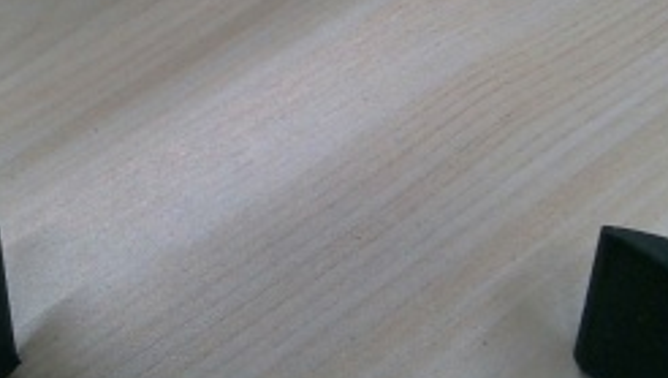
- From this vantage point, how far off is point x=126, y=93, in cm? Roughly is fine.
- 17 cm
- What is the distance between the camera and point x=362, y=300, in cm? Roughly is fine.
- 15 cm
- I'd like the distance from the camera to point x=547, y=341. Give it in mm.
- 149 mm
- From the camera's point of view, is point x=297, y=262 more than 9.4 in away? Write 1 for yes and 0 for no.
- 0
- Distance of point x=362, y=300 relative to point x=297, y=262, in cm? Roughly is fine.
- 2 cm
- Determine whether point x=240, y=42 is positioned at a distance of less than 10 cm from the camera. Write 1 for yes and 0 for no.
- 0
